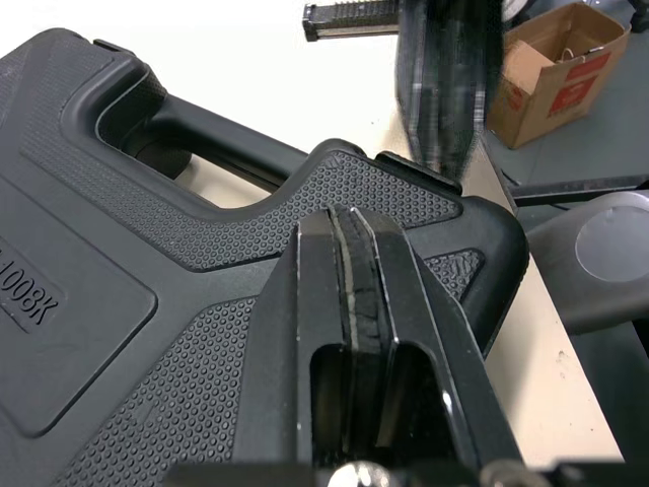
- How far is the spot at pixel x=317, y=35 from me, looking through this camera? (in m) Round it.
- Depth: 0.16 metres.
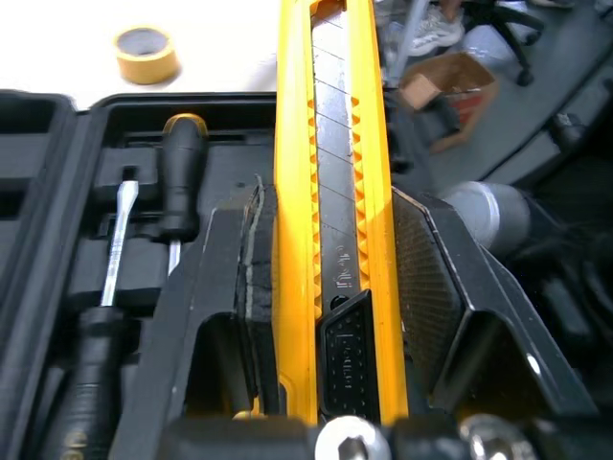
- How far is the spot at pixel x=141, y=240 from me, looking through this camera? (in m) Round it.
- Depth: 0.17 metres.
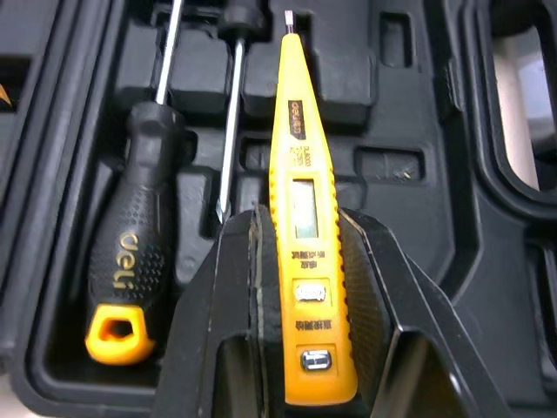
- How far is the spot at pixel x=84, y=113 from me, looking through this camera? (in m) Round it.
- Depth: 0.11 metres.
